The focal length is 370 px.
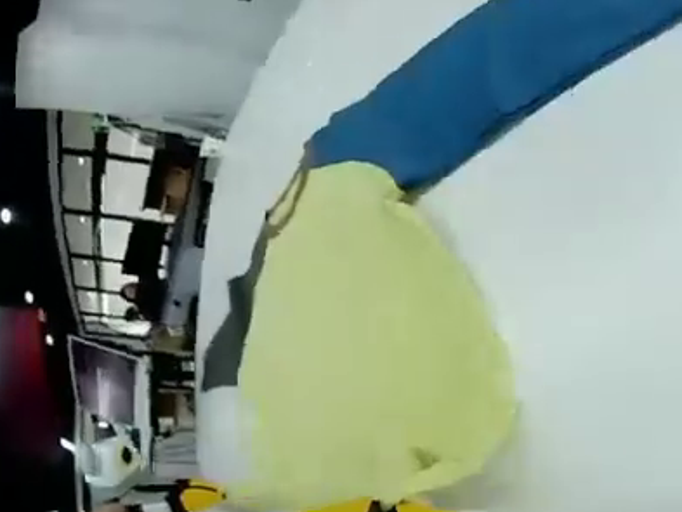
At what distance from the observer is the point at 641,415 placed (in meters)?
0.107

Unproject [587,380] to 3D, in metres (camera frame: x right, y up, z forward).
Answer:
(0.119, -0.055, 0.140)

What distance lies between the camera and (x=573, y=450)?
5.31 inches

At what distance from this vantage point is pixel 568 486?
0.130 meters

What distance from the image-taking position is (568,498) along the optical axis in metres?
0.127

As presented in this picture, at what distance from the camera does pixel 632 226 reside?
5.18 inches

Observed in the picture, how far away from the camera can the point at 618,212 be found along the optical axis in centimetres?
14.1

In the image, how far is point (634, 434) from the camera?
108 millimetres

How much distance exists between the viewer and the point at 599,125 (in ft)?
0.500

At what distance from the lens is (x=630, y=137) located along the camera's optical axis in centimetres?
13.3

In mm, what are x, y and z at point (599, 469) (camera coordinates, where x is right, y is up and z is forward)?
(122, -94, 118)

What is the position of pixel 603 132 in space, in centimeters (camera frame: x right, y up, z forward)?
(13.3, 7.4, 15.1)
